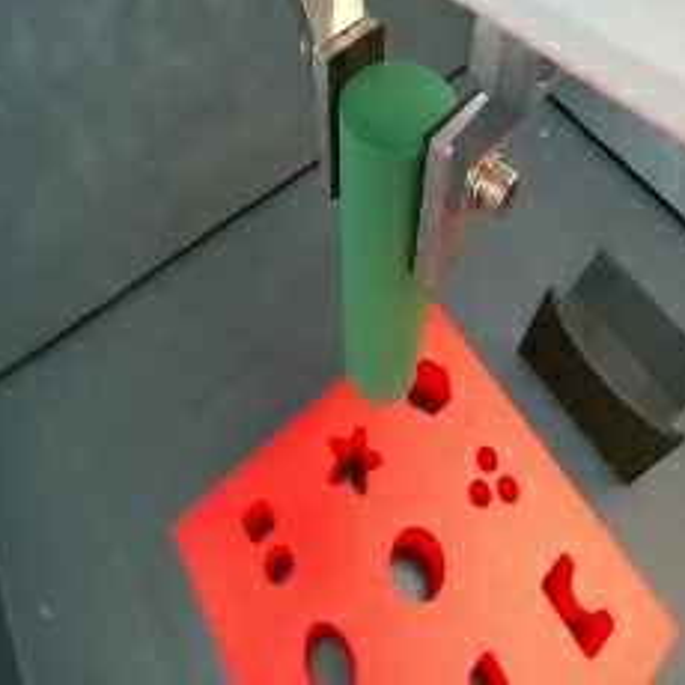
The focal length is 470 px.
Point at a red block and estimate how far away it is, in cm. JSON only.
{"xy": [525, 585], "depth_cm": 29.3}
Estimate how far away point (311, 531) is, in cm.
30.1
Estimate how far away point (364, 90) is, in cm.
12.8
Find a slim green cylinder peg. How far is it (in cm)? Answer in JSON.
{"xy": [388, 108], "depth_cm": 12.5}
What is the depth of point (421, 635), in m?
0.279
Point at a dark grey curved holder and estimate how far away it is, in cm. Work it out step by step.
Location: (600, 382)
Opposite edges: (567, 295), (682, 439)
Span in the image = √((682 - 567)² + (439 - 295)²) = 184 px
True span ≈ 14.8 cm
Distance = focal length × true span / span in the image = 470 × 14.8 / 184 = 37.8 cm
